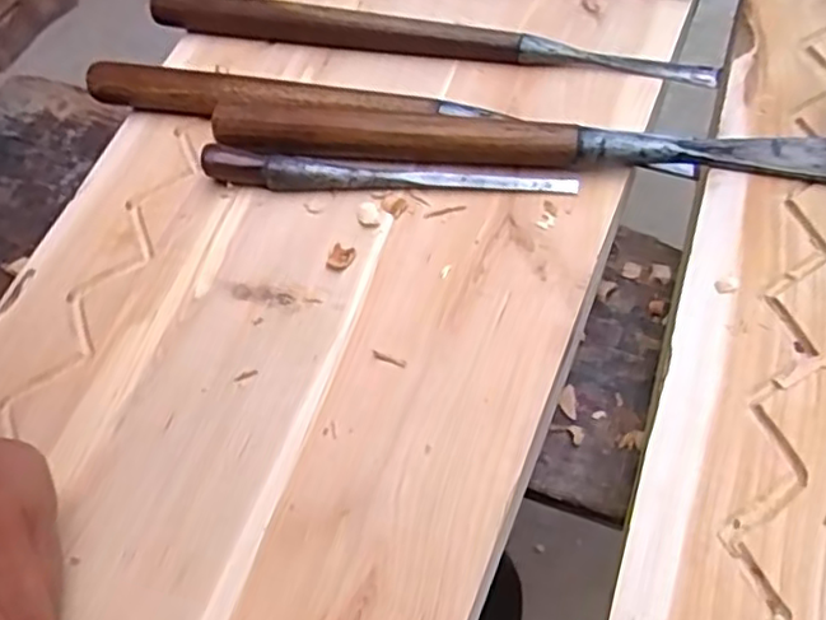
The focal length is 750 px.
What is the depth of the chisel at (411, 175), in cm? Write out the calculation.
Edges: (201, 158), (576, 194)
True size ≈ 14.7 cm
Apparent size = √((576 - 201)² + (194 - 158)²) = 377 px
Depth = focal length · true size / apparent size = 750 · 14.7 / 377 = 29.2 cm
